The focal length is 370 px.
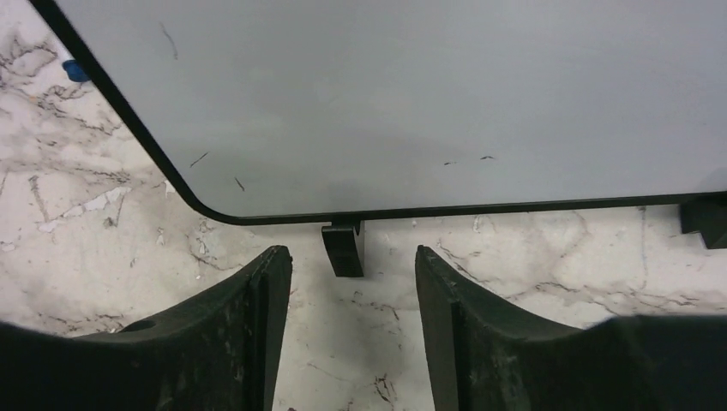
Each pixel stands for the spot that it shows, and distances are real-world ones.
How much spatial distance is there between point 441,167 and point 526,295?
84 millimetres

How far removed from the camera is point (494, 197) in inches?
5.82

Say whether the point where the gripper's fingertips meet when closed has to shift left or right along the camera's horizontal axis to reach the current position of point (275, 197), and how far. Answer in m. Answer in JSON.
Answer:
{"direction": "left", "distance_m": 0.031}

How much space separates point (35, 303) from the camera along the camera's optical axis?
19.3 centimetres

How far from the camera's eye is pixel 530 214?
177 millimetres

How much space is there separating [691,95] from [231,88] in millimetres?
137

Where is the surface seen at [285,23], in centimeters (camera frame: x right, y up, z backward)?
(-2.0, 4.7, -9.5)

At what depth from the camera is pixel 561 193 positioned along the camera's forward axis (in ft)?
0.478

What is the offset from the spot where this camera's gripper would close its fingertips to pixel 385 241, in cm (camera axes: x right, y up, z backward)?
(1.5, 0.3, -3.2)

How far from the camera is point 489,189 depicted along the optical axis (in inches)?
5.70

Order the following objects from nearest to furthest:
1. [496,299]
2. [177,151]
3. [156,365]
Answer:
[156,365] → [496,299] → [177,151]

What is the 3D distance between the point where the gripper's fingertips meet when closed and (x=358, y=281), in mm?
36

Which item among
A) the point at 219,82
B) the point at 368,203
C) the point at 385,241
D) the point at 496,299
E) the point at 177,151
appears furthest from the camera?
the point at 385,241

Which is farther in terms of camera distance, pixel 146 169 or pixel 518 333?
pixel 146 169

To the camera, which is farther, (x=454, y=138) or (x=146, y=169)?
(x=146, y=169)

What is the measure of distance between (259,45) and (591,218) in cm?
16.3

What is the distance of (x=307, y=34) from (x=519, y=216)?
13.0 centimetres

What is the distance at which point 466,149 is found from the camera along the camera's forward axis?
0.128 meters

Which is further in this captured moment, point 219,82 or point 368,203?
point 368,203

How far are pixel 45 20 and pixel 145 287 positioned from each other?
0.133 meters

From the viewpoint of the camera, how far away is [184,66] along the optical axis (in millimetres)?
105

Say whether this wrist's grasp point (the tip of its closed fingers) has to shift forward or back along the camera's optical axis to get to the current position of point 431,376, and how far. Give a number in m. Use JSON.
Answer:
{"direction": "back", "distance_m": 0.018}

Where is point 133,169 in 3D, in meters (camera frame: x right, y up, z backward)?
(-0.122, 0.020, -0.194)

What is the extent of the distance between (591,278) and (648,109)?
0.291 feet

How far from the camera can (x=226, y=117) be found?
0.119 m

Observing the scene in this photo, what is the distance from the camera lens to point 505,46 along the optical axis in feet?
0.325

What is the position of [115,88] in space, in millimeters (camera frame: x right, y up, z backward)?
(-75, 36, -110)
